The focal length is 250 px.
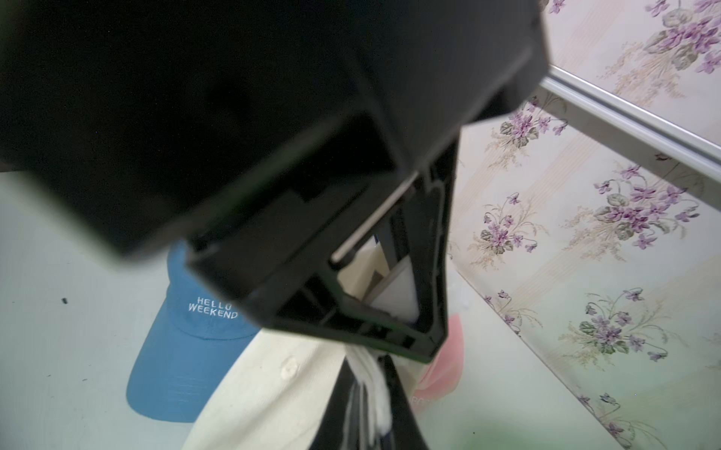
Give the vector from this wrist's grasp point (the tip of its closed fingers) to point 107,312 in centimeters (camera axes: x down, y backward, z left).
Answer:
(5.1, -21.5, 31.6)

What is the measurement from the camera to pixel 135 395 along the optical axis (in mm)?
262

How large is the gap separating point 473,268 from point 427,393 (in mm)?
339

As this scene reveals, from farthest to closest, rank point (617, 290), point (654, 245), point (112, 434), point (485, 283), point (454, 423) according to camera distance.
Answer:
point (485, 283), point (617, 290), point (654, 245), point (454, 423), point (112, 434)

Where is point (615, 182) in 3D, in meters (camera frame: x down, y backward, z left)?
(-0.063, -0.411, -0.411)

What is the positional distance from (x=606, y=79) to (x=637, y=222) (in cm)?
21.6

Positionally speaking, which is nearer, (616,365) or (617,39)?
(617,39)

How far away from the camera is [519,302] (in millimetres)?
546

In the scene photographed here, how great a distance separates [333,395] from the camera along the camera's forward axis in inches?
2.91

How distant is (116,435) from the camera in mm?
248

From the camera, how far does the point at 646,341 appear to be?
1.379 feet

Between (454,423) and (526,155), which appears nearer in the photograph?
(454,423)

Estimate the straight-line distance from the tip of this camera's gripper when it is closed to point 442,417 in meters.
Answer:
0.361

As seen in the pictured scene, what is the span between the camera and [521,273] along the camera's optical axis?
53.4cm

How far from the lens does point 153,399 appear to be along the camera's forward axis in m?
0.258

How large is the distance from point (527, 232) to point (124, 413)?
2.144 ft

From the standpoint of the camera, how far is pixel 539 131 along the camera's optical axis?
47.0 centimetres

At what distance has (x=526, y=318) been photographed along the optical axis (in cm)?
54.2

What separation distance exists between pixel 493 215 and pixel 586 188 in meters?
0.160

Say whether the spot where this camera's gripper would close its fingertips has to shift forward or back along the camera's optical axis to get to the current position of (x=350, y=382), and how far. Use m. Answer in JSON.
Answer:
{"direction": "back", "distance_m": 0.017}

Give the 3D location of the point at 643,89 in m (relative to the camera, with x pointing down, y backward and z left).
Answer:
(-0.183, -0.370, -0.412)

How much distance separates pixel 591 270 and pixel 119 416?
695 millimetres

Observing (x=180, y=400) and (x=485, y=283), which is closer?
(x=180, y=400)

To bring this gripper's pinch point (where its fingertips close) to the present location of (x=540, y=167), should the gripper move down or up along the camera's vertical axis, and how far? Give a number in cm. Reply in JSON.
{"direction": "up", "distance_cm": 15.0}

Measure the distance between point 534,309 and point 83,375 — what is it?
0.704 meters

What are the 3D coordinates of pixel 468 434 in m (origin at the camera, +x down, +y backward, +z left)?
(0.282, -0.361, -0.150)

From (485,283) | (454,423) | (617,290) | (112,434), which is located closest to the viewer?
(112,434)
